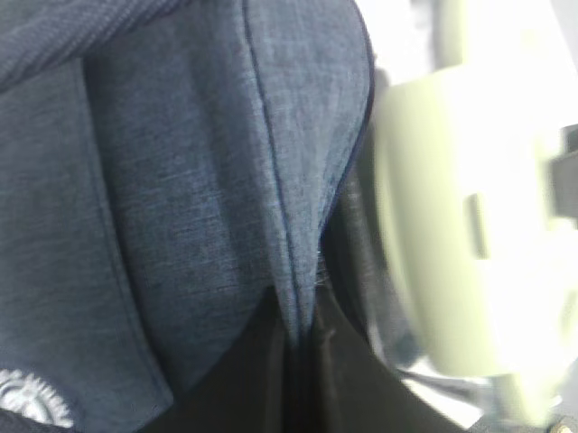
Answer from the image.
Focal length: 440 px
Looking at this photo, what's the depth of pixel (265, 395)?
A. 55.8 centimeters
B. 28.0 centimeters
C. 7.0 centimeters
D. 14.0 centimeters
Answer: C.
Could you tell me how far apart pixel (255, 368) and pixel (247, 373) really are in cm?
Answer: 0.2 centimeters
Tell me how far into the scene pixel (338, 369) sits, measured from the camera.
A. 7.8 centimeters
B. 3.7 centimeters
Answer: A.
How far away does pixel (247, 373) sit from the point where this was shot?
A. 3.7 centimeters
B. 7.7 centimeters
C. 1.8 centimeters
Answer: B.
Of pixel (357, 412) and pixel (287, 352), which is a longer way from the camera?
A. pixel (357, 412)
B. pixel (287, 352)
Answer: B.
